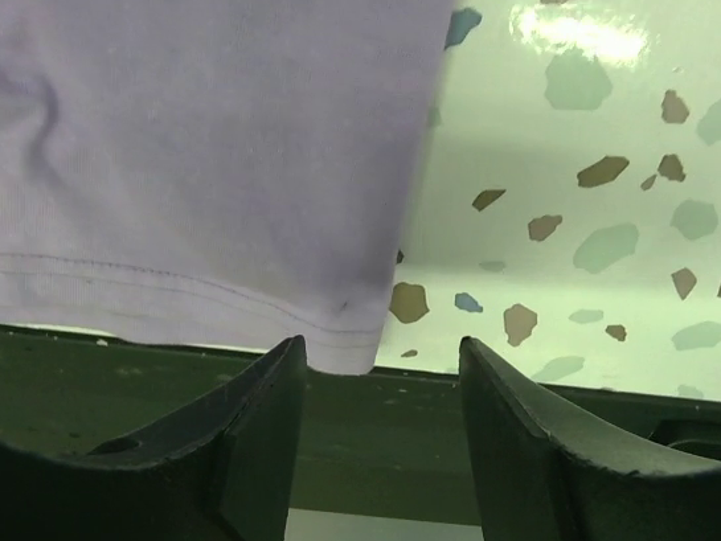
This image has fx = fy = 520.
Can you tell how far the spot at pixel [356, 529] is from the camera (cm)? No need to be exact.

28 cm

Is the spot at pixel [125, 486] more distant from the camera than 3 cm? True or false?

True

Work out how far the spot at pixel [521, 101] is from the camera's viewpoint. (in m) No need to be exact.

0.13 m

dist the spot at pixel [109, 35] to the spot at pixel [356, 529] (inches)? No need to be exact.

10 in

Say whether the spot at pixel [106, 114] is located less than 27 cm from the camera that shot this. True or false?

True

